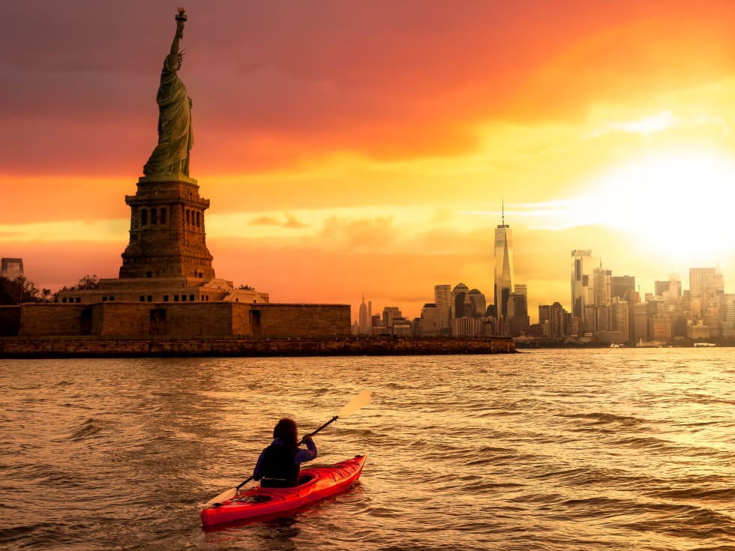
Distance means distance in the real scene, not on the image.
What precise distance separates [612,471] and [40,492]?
1278 cm

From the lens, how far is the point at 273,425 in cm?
2976

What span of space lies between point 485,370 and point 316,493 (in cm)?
6026

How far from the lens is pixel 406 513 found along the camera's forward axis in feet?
52.1

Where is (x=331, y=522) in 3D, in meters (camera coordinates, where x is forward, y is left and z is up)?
(15.46, 0.64, -4.42)

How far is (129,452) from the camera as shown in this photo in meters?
23.6

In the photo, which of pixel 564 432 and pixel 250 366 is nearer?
pixel 564 432

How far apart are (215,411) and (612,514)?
22.3m

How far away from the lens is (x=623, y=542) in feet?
45.0

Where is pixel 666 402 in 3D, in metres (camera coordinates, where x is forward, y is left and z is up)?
(42.16, -14.66, -6.23)

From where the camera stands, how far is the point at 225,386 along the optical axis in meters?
50.4

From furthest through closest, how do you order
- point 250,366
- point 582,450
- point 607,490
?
point 250,366, point 582,450, point 607,490

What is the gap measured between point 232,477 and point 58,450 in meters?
7.41

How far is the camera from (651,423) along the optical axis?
102 ft

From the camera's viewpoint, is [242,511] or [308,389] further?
[308,389]

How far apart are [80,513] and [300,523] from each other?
4.16 metres

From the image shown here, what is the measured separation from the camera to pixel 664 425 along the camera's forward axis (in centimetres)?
3079

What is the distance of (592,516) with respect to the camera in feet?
51.3

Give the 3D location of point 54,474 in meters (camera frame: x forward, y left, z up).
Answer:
(20.19, 7.29, -4.65)

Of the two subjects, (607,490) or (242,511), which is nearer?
(242,511)

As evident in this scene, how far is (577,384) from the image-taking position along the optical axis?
58.0 metres

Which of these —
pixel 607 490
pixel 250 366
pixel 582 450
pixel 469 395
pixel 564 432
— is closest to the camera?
pixel 607 490

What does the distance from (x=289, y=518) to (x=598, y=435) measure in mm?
14849
